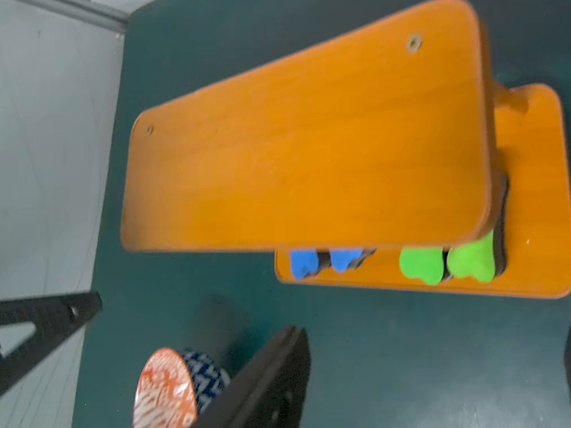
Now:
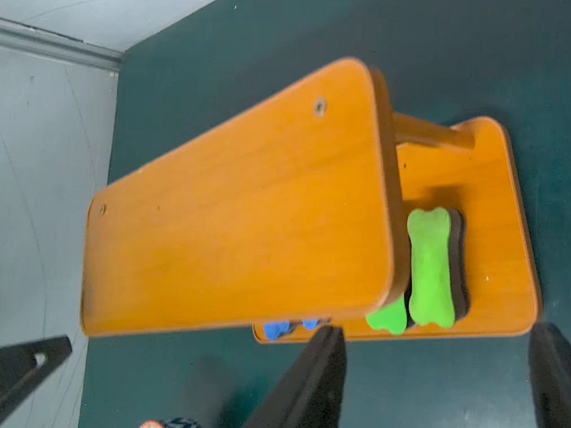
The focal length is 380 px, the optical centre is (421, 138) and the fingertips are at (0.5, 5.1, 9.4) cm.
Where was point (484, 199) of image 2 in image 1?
[531, 165]
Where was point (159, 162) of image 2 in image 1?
[219, 87]
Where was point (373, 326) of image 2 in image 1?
[407, 274]
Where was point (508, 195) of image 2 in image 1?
[557, 163]
